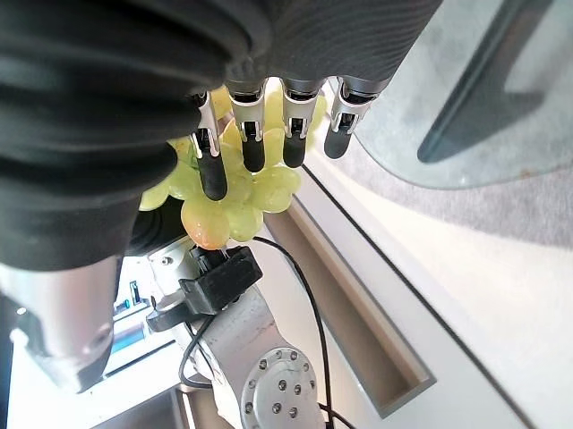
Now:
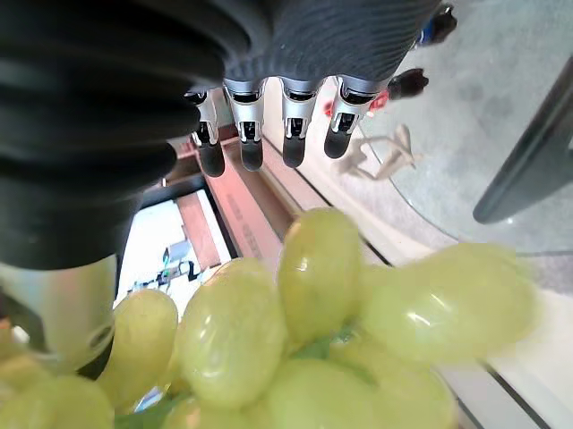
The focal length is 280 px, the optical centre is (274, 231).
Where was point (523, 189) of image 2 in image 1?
[467, 137]
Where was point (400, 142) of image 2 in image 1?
hidden
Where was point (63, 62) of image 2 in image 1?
on the gripper
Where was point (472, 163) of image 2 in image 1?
[426, 110]
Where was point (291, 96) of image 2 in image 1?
on the gripper
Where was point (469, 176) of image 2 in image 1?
[422, 124]
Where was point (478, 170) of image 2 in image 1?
[431, 118]
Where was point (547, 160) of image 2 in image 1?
[490, 107]
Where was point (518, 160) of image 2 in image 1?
[466, 107]
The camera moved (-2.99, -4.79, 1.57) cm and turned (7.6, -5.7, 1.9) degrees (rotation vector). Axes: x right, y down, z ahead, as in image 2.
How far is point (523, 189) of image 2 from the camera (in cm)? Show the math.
In image 1: (467, 137)
Lens distortion: small
Corrected for the turn = (467, 137) rotated by (-7.6, 5.7, -1.9) degrees = (500, 164)
Disparity in y = 164 - 189 = -25 px
Pixels from centre = 164 - 231 = -67 px
Depth = (focal length * move down - pixels from centre * move ahead) / disparity = (280 * (-4.79) - (-67) * 1.57) / (-25) = (-1341.2 - (-105.19)) / (-25) = -1236.01 / (-25) = 49.4 cm
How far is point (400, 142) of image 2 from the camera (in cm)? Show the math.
In image 1: hidden, so can't triangulate
Estimated depth: about 69.4 cm
